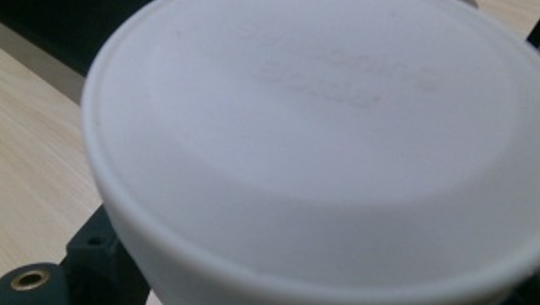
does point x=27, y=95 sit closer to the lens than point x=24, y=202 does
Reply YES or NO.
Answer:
NO.
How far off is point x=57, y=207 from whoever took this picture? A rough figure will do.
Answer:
Roughly 20 centimeters.
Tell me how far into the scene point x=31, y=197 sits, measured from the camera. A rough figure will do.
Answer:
Roughly 21 centimeters.
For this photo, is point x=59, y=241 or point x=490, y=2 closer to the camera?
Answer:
Point x=59, y=241.
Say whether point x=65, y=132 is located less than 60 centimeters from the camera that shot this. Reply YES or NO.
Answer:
YES.
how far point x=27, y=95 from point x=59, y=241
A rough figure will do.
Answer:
Roughly 13 centimeters.
